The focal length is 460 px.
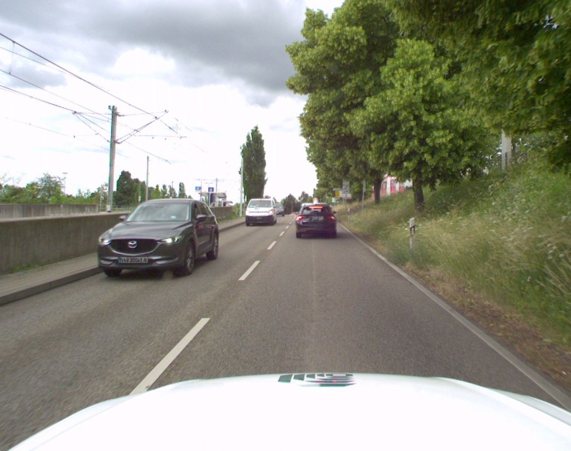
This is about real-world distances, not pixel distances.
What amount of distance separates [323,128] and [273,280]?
10620mm

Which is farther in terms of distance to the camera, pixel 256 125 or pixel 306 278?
pixel 256 125

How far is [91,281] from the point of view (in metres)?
9.61

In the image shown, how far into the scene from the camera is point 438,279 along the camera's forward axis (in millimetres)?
8466

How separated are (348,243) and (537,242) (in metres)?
9.62

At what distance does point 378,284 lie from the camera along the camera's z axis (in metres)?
8.39

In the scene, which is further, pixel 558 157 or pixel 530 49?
pixel 558 157

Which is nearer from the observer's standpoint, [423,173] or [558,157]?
[558,157]

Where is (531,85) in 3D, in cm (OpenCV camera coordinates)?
(262, -147, 464)

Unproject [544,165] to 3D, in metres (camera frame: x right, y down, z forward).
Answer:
(4.11, -0.93, 6.98)

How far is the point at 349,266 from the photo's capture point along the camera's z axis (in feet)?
35.3

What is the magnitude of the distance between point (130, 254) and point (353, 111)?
10.7 meters

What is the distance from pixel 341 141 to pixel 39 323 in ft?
47.8

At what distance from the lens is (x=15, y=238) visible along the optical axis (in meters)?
9.60

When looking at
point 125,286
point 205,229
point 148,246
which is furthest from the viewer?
point 205,229

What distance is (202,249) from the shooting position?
11.3 m

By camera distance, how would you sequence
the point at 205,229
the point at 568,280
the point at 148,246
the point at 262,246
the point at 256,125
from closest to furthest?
the point at 568,280 < the point at 148,246 < the point at 205,229 < the point at 262,246 < the point at 256,125

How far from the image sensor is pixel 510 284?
657 cm

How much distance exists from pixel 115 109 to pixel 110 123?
3.14 ft

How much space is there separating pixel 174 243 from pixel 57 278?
7.52ft

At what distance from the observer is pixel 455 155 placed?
1446 centimetres

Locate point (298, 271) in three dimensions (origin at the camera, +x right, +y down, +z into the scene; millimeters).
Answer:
(323, 995, 10189)

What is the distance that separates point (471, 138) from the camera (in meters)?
14.5
